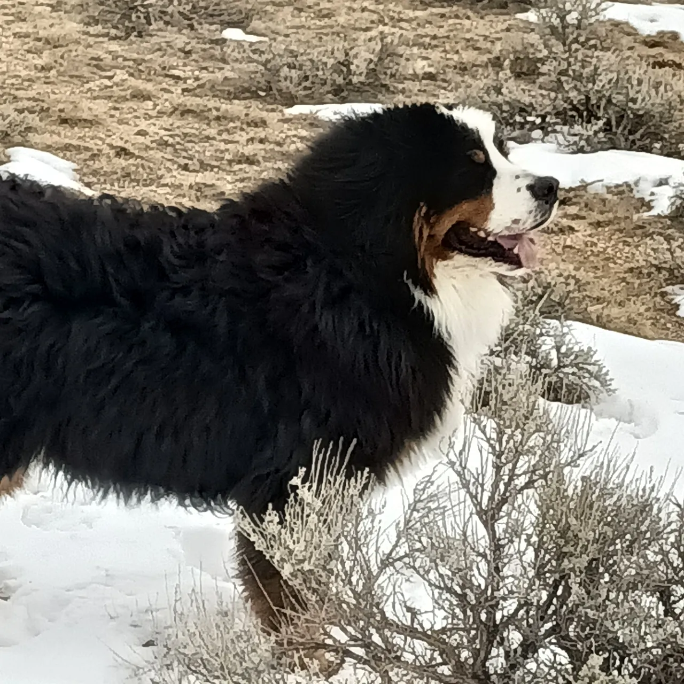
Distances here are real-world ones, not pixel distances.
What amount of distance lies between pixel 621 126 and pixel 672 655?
5.86 meters

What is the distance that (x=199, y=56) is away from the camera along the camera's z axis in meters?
8.93

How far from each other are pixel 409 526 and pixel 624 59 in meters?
6.96

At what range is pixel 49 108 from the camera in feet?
25.1

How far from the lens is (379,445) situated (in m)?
2.77

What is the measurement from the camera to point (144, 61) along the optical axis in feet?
28.7

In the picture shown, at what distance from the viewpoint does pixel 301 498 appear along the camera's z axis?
2.51 metres

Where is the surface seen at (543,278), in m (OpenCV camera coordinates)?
(1.25, -0.40, 5.72)

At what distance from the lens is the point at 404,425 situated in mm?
2816

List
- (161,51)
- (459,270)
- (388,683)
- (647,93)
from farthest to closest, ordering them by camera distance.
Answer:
(161,51) > (647,93) > (459,270) > (388,683)

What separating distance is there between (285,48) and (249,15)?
1271mm

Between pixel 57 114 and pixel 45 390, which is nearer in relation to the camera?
pixel 45 390

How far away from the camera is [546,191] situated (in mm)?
2898

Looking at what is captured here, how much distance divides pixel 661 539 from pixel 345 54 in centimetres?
689

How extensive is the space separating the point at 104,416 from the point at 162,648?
0.82 metres

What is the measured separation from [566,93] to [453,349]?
5.51 meters

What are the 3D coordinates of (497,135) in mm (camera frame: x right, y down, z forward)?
(538, -712, 3186)

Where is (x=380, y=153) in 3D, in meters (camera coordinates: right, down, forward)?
(0.11, -0.55, 2.71)

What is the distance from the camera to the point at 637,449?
4.07m

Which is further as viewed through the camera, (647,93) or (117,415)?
(647,93)

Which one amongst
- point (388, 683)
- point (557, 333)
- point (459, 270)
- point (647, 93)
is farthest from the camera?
point (647, 93)

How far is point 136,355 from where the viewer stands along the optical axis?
260 centimetres

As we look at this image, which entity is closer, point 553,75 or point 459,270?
point 459,270
